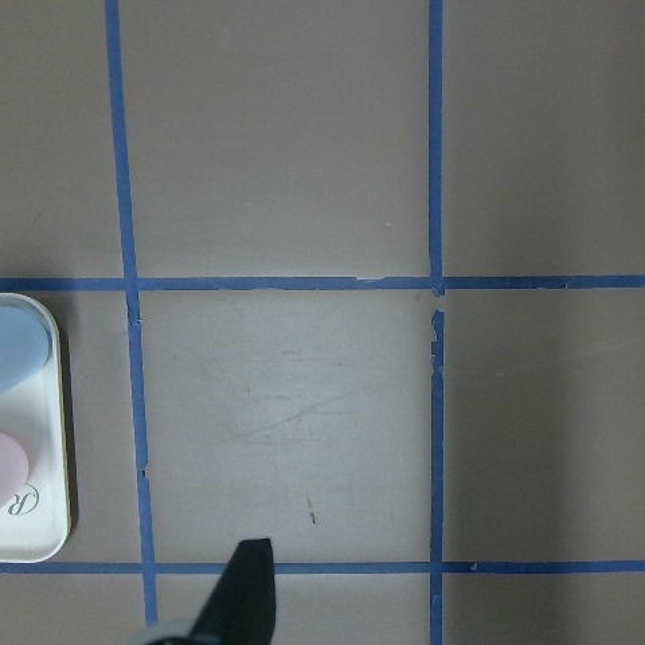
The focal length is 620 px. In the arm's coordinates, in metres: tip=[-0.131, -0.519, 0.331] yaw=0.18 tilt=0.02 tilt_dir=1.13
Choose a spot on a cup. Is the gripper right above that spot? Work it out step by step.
Cup: at (12, 335)
Where the gripper would land: (426, 354)
Error right in the picture ≈ -0.298 m
Error up in the picture ≈ 0.029 m
Picture right, in the arm's axes = (cos(yaw), sin(yaw)) = (cos(0.18), sin(0.18)) = (0.984, 0.179)
Picture up, in the arm's axes = (-sin(yaw), cos(yaw)) = (-0.179, 0.984)
Move = error right · picture right + error up · picture up = -0.298 · (0.984, 0.179) + 0.029 · (-0.179, 0.984) = (-0.298, -0.025) m
Goal = tip + move = (-0.131, -0.519) + (-0.298, -0.025) = (-0.429, -0.544) m
Length of the move = √((-0.298)² + (-0.025)²) = 0.299 m
Lined up (within 0.02 m)? 0.299 ≥ 0.02, so no
